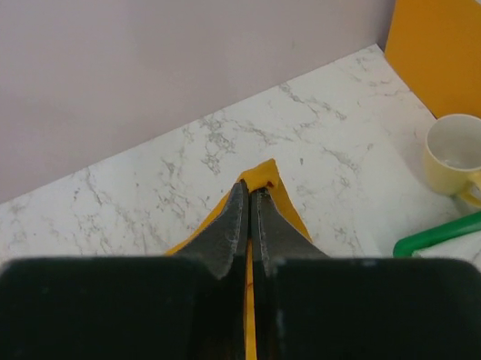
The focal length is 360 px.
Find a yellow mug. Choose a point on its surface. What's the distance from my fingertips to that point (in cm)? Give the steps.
Where the fingertips would meet: at (251, 192), depth ≈ 14.9 cm
Yellow mug: at (462, 144), depth ≈ 46.3 cm
Forward = object depth - fingertip depth = 46.3 - 14.9 = 31.4 cm
Right of the fingertips ≈ 27.4 cm
Down from the fingertips ≈ -1.9 cm
Distance = sqrt(forward^2 + right^2 + down^2) = sqrt(31.4^2 + 27.4^2 + (-1.9)^2) = 41.7 cm
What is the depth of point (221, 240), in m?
0.09
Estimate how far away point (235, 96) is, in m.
0.68
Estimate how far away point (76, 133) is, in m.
0.63
